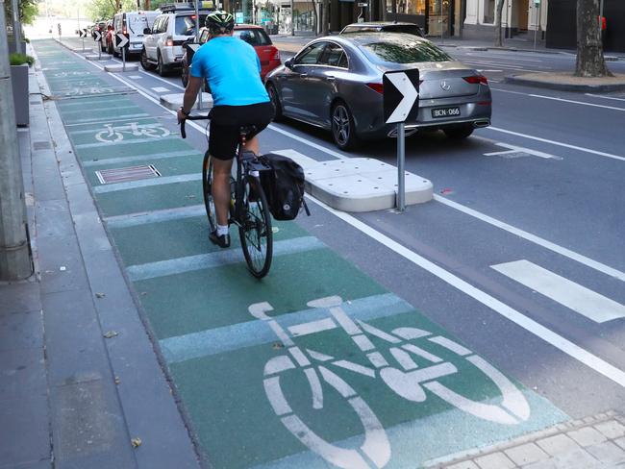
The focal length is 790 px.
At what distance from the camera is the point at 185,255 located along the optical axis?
6.71 metres

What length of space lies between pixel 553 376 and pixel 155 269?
331 centimetres

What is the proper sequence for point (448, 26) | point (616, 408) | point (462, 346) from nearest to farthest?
1. point (616, 408)
2. point (462, 346)
3. point (448, 26)

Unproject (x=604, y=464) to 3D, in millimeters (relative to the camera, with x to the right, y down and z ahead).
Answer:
(1292, 1020, 3484)

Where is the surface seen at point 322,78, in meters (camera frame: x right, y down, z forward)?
(0.15, -2.32, 11.70)

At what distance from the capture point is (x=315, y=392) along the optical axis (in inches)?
167

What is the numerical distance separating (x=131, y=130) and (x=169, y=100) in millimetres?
3255

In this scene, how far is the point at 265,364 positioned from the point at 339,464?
1.13 meters

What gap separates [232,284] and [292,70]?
7467 millimetres

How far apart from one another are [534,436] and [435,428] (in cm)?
47

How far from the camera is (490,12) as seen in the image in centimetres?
4825

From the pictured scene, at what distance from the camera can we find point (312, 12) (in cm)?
7094

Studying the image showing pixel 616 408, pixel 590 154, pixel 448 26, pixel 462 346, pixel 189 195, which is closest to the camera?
pixel 616 408

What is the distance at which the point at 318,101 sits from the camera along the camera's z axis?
11.9 meters

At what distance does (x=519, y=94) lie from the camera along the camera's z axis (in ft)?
59.5

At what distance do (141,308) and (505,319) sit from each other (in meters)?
2.49

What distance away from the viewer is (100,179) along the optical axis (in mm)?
9898

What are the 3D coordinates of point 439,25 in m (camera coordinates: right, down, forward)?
(8.47, -13.90, 52.31)

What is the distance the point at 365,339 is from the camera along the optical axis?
4891 mm

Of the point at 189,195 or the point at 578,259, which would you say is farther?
the point at 189,195

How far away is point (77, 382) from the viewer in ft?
14.4

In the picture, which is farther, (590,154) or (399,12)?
(399,12)

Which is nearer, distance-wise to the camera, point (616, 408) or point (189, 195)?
point (616, 408)
